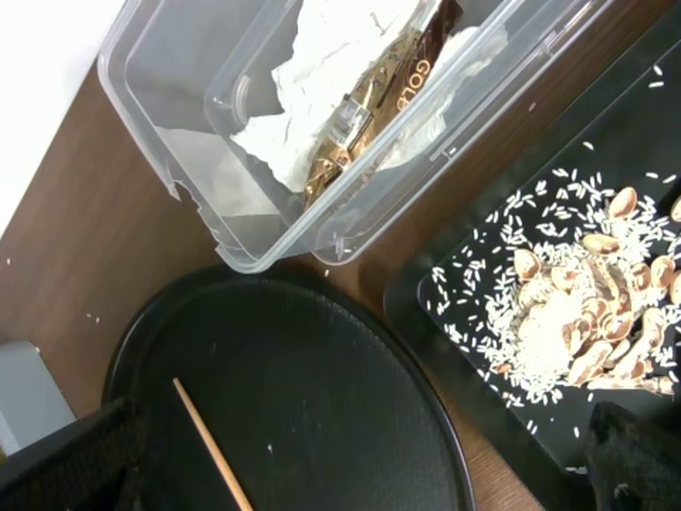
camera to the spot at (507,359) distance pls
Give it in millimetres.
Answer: 293 mm
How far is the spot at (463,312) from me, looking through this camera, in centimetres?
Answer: 30.4 cm
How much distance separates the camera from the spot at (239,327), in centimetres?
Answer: 39.1 cm
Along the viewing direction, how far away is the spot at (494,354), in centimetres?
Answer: 29.7 cm
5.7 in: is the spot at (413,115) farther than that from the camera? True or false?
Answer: True
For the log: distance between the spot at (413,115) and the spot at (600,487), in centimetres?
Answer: 16.8 cm
